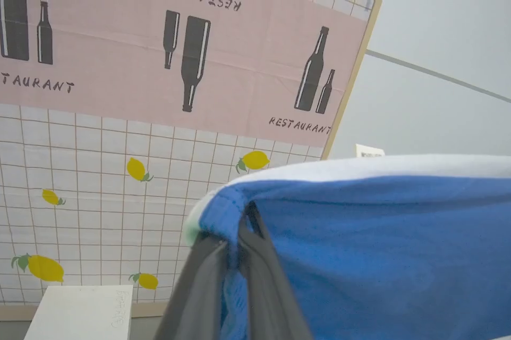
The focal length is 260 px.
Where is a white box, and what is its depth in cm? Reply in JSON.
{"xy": [75, 334], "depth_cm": 56.6}
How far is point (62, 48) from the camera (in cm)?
45.1
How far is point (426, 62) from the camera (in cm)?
80.9
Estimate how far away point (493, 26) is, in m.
0.796
